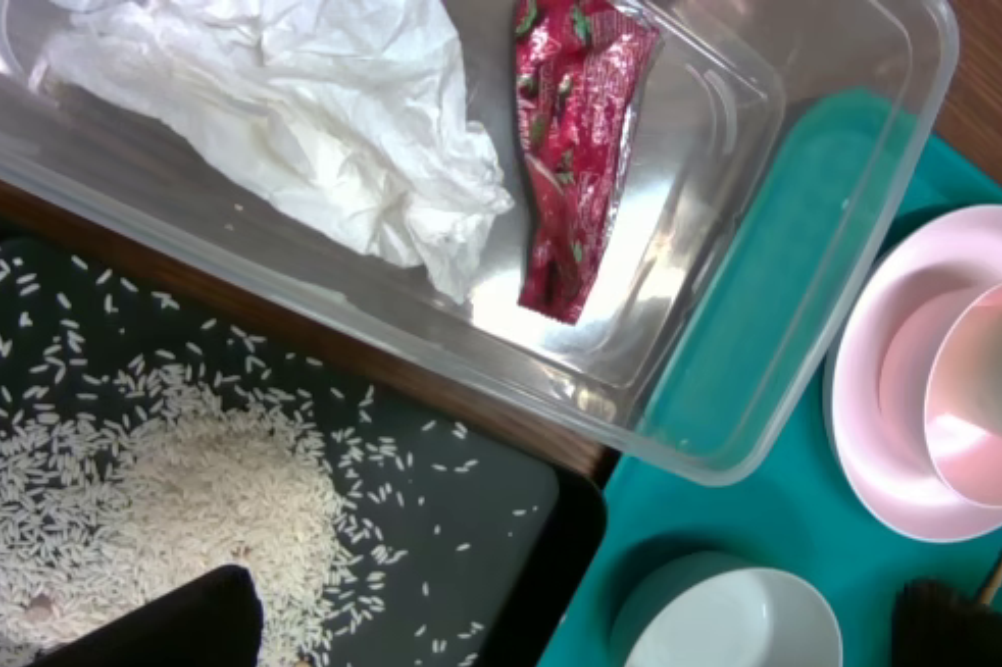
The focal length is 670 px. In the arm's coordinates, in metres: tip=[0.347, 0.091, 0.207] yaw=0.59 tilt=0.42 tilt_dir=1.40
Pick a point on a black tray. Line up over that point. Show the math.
Black tray: pixel (511, 582)
Where the gripper would land: (440, 376)
Gap right in the picture ≈ 0.034 m
Gap up in the picture ≈ -0.106 m
Picture right, in the arm's axes = (cos(yaw), sin(yaw)) = (cos(0.59), sin(0.59)) = (0.831, 0.556)
Picture up, in the arm's axes = (-sin(yaw), cos(yaw)) = (-0.556, 0.831)
Move = gap right × picture right + gap up × picture up = 0.034 × (0.831, 0.556) + (-0.106) × (-0.556, 0.831) = (0.087, -0.069) m
New position = tip + move = (0.347, 0.091) + (0.087, -0.069) = (0.434, 0.022) m
Length of the move = √(0.087² + (-0.069)²) = 0.111 m
Lined up before moving (within 0.02 m)? 0.111 ≥ 0.02, so no
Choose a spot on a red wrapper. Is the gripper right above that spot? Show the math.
Red wrapper: pixel (584, 47)
Where the gripper would land: (440, 376)
Gap right in the picture ≈ 0.055 m
Gap up in the picture ≈ 0.131 m
Picture right, in the arm's axes = (cos(yaw), sin(yaw)) = (cos(0.59), sin(0.59)) = (0.831, 0.556)
Picture up, in the arm's axes = (-sin(yaw), cos(yaw)) = (-0.556, 0.831)
Move = gap right × picture right + gap up × picture up = 0.055 × (0.831, 0.556) + 0.131 × (-0.556, 0.831) = (-0.027, 0.139) m
New position = tip + move = (0.347, 0.091) + (-0.027, 0.139) = (0.320, 0.230) m
Length of the move = √((-0.027)² + 0.139²) = 0.142 m
Lined up (within 0.02 m)? 0.142 ≥ 0.02, so no
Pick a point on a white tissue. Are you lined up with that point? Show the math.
White tissue: pixel (307, 88)
Where the gripper would land: (440, 376)
Gap right in the picture ≈ -0.046 m
Gap up in the picture ≈ 0.109 m
Picture right, in the arm's axes = (cos(yaw), sin(yaw)) = (cos(0.59), sin(0.59)) = (0.831, 0.556)
Picture up, in the arm's axes = (-sin(yaw), cos(yaw)) = (-0.556, 0.831)
Move = gap right × picture right + gap up × picture up = -0.046 × (0.831, 0.556) + 0.109 × (-0.556, 0.831) = (-0.099, 0.065) m
New position = tip + move = (0.347, 0.091) + (-0.099, 0.065) = (0.248, 0.156) m
Length of the move = √((-0.099)² + 0.065²) = 0.118 m
Lined up (within 0.02 m)? 0.118 ≥ 0.02, so no
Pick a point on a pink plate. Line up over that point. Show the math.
Pink plate: pixel (982, 245)
Where the gripper would land: (440, 376)
Gap right in the picture ≈ 0.292 m
Gap up in the picture ≈ 0.062 m
Picture right, in the arm's axes = (cos(yaw), sin(yaw)) = (cos(0.59), sin(0.59)) = (0.831, 0.556)
Picture up, in the arm's axes = (-sin(yaw), cos(yaw)) = (-0.556, 0.831)
Move = gap right × picture right + gap up × picture up = 0.292 × (0.831, 0.556) + 0.062 × (-0.556, 0.831) = (0.208, 0.214) m
New position = tip + move = (0.347, 0.091) + (0.208, 0.214) = (0.555, 0.305) m
Length of the move = √(0.208² + 0.214²) = 0.298 m
Lined up before moving (within 0.02 m)? 0.298 ≥ 0.02, so no
